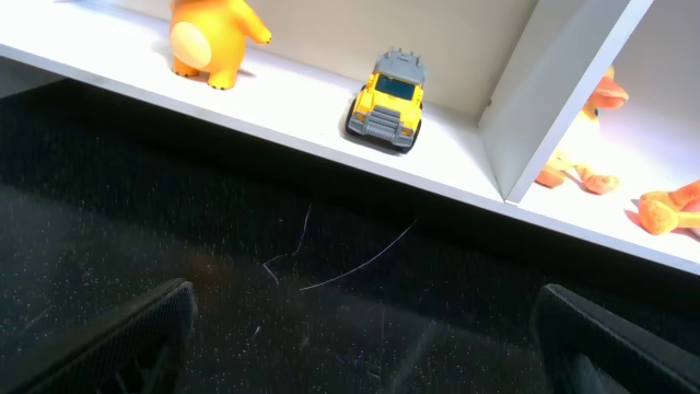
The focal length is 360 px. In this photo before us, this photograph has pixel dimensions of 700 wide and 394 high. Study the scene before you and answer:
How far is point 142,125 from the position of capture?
425mm

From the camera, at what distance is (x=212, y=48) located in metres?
0.311

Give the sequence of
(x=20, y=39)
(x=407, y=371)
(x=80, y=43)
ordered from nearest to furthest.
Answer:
1. (x=407, y=371)
2. (x=20, y=39)
3. (x=80, y=43)

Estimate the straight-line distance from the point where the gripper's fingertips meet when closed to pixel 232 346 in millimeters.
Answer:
172

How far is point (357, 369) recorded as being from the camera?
0.246 m

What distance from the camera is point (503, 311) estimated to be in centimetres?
32.3

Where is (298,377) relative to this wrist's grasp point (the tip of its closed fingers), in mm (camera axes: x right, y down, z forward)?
(-29, 82, 135)

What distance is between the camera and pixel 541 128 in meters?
0.273

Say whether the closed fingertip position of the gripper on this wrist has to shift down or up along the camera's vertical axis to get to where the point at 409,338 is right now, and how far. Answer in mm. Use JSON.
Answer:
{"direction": "down", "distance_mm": 74}

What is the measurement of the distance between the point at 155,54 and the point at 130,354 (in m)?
0.380

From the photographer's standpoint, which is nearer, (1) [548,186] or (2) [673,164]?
(1) [548,186]

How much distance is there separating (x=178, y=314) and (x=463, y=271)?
1.018ft

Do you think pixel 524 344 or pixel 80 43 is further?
pixel 80 43

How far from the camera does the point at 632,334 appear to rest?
0.067 metres

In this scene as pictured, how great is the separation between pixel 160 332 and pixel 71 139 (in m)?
0.388

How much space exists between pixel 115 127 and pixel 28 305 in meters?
0.246

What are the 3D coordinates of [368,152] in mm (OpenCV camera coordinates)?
(22, -39, 308)

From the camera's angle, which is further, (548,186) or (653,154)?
(653,154)

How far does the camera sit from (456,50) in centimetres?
41.2

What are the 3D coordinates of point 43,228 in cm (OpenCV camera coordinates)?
(-23.5, 2.4, 27.6)

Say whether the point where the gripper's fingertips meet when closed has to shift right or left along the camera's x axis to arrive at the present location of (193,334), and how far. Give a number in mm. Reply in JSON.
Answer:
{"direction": "left", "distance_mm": 101}

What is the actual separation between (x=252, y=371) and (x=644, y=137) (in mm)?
463

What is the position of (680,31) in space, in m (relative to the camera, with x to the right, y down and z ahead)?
(0.320, -0.158, 0.334)

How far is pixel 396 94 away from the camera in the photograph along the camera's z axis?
297 mm

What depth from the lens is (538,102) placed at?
0.292 metres

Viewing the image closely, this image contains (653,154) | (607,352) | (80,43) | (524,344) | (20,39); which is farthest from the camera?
(653,154)

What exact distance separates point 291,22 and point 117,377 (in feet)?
1.450
